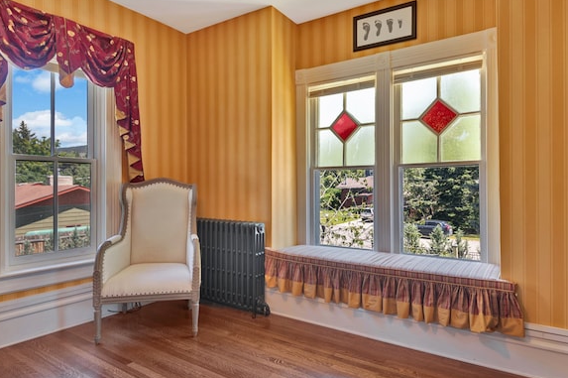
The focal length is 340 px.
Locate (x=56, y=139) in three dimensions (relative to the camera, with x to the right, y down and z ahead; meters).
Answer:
(-1.80, -0.39, 2.73)

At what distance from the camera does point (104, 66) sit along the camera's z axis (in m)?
2.83

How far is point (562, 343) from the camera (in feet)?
6.40

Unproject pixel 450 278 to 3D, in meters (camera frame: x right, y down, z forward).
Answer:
(1.07, 0.57, 2.19)

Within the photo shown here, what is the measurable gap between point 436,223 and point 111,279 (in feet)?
8.22

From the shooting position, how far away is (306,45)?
3290 mm

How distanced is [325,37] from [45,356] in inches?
130

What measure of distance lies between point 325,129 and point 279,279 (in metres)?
1.45

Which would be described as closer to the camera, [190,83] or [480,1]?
[480,1]

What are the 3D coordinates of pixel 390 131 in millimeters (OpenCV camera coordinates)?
(894, -485, 2862)

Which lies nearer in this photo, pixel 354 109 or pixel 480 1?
pixel 480 1

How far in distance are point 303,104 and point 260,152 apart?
648 millimetres

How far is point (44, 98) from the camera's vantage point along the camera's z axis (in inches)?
105

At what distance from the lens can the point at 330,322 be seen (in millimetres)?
2747

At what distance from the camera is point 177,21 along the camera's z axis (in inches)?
130

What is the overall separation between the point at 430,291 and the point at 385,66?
5.91 feet

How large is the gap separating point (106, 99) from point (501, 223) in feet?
10.4

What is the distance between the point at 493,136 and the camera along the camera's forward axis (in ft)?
7.95

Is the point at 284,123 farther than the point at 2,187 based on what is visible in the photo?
Yes

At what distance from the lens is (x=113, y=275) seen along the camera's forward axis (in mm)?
2585

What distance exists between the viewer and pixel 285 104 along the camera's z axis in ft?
10.6
